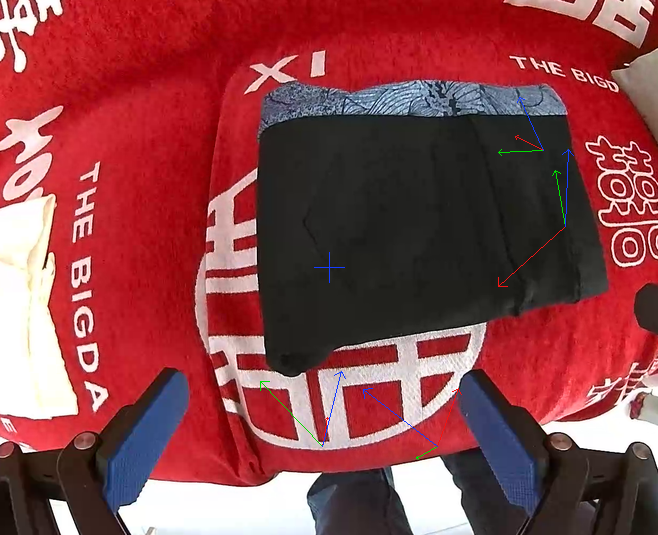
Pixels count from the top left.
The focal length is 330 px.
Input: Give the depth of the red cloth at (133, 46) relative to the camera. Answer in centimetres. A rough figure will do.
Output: The red cloth at (133, 46) sits about 29 centimetres away.
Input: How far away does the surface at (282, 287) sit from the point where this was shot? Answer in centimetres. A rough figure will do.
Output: Depth: 22 centimetres.
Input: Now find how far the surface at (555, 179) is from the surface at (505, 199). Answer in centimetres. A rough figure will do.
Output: Somewhere around 5 centimetres.
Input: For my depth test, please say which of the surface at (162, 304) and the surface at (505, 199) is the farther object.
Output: the surface at (162, 304)
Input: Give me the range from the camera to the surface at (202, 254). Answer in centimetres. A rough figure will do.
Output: Somewhere near 31 centimetres.
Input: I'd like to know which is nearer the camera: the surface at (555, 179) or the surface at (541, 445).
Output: Closer: the surface at (541, 445)
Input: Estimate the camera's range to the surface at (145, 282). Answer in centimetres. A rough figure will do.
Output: Roughly 30 centimetres.
